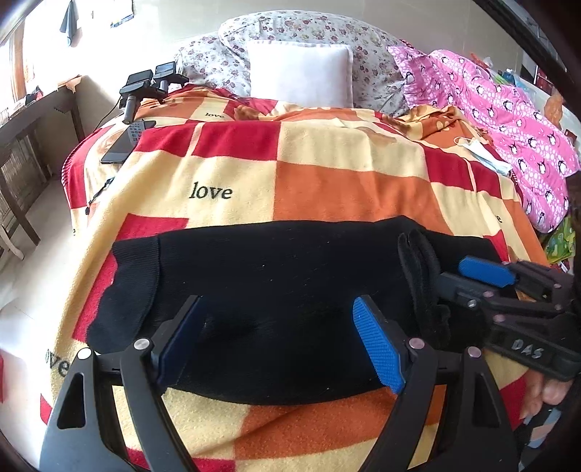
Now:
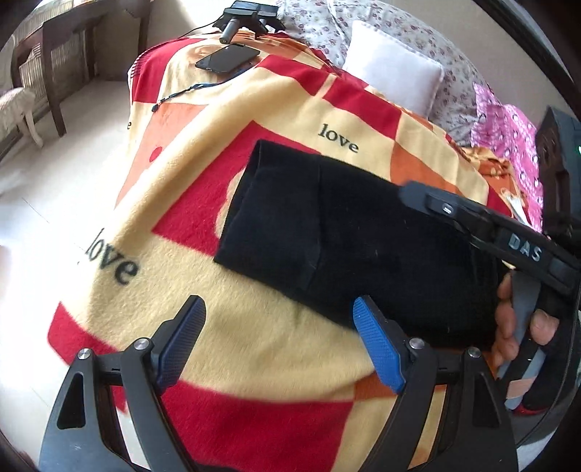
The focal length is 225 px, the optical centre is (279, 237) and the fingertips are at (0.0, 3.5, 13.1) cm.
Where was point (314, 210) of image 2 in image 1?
[149, 298]
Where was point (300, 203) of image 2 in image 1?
[138, 295]
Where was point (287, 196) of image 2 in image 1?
[129, 291]
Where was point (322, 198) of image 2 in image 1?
[161, 280]
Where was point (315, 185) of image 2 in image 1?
[155, 271]
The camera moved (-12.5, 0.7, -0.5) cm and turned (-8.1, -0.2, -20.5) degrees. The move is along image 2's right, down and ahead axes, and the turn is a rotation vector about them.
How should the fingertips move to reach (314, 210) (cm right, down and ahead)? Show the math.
In image 1: (149, 298)
Lens distortion: too large to triangulate
Depth by eye: about 14.9 cm
Right of the camera = (x - centre x) * depth / focal length = (314 - 279) * 14.9 / 225 = 2.3 cm
Down from the camera = (y - centre y) * depth / focal length = (210 - 237) * 14.9 / 225 = -1.8 cm
From the fingertips = (right, down, depth) - fingertips = (2.3, -1.8, 14.9) - (0.0, 3.5, 13.1) = (2.3, -5.3, 1.8) cm
Between the fingers? no
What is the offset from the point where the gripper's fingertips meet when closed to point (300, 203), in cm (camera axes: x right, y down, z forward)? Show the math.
In image 1: (138, 295)
Lens distortion: too large to triangulate
Depth by eye: about 14.7 cm
Right of the camera = (x - centre x) * depth / focal length = (300 - 279) * 14.7 / 225 = 1.4 cm
Down from the camera = (y - centre y) * depth / focal length = (203 - 237) * 14.7 / 225 = -2.2 cm
From the fingertips = (right, down, depth) - fingertips = (1.4, -2.2, 14.7) - (0.0, 3.5, 13.1) = (1.4, -5.7, 1.6) cm
Between the fingers? no
